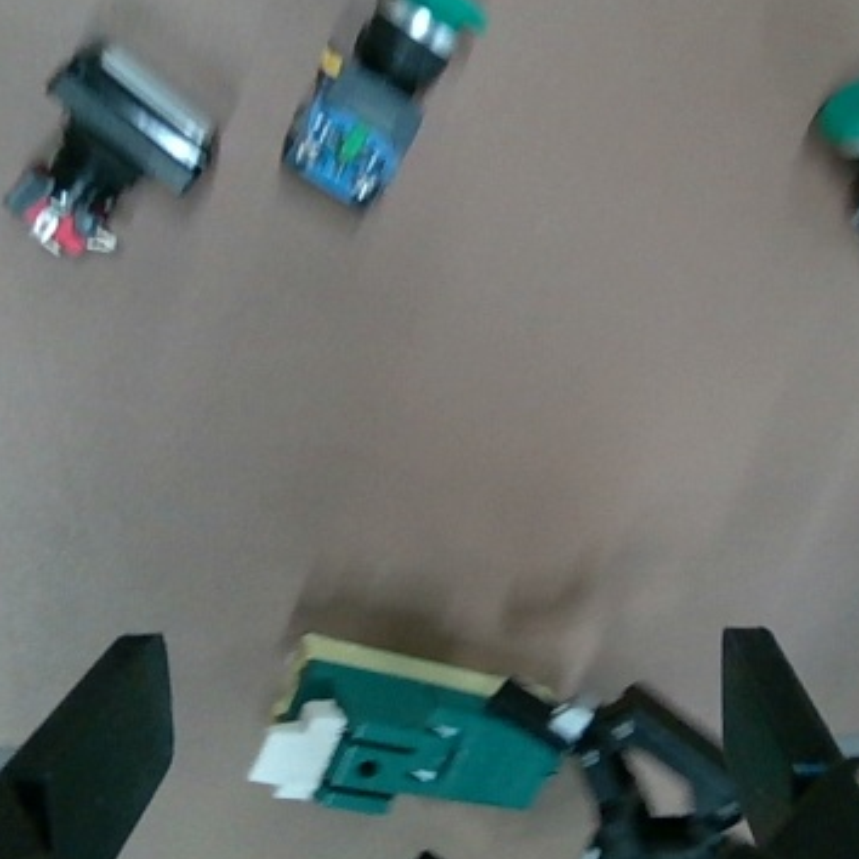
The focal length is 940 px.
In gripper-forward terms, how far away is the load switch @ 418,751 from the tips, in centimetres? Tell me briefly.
The approach-axis offset between the TCP and the load switch @ 418,751 is 18.8 centimetres.
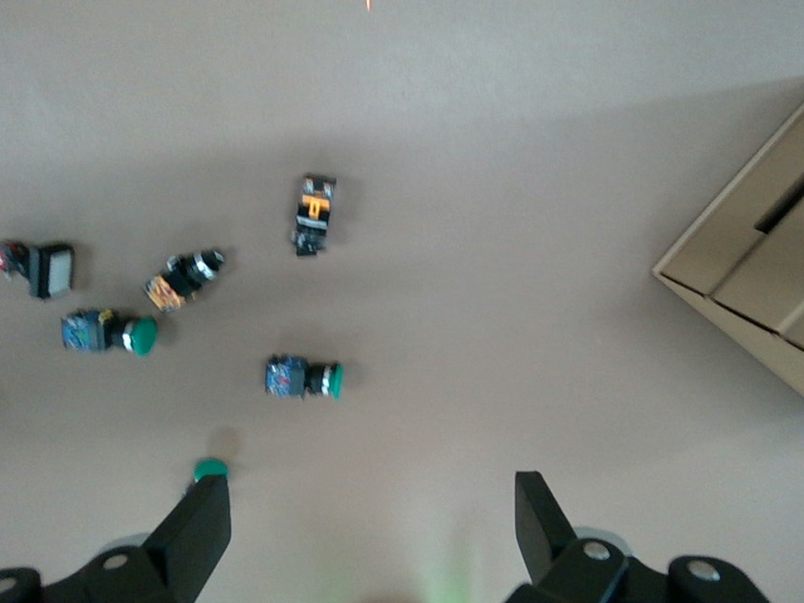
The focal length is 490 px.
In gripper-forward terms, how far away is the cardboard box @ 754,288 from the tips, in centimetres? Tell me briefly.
The approach-axis offset between the TCP and the cardboard box @ 754,288 is 24.2 centimetres.
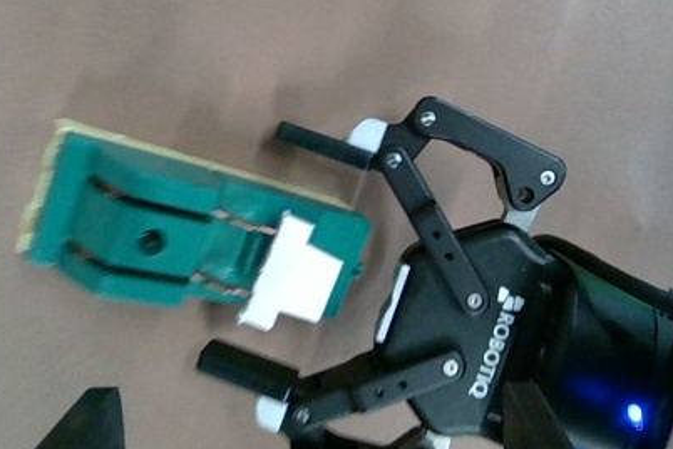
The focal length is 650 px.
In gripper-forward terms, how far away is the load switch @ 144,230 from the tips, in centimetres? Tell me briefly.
The approach-axis offset between the TCP and the load switch @ 144,230 is 3.8 centimetres.
